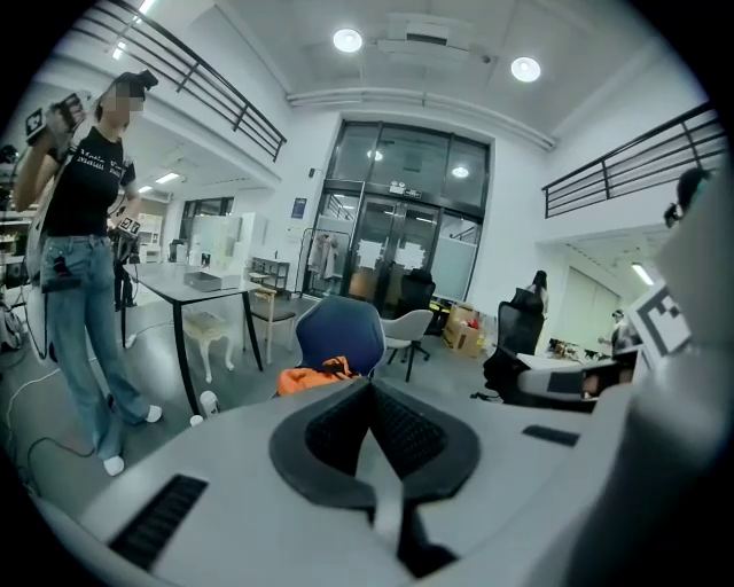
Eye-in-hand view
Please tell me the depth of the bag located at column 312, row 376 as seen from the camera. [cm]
The distance from the camera to the bag located at column 312, row 376 is 71.8 centimetres.

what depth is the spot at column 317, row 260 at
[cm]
From the lens, the spot at column 317, row 260 is about 329.9 centimetres away.

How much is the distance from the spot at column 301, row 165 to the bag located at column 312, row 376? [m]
Measured point to point, the spot at column 301, row 165 and the bag located at column 312, row 376 are 4.331 metres apart.

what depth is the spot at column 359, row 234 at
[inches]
In camera coordinates, the spot at column 359, row 234 has a depth of 140.3 inches.

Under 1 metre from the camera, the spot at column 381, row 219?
no

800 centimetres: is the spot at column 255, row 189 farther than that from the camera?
no

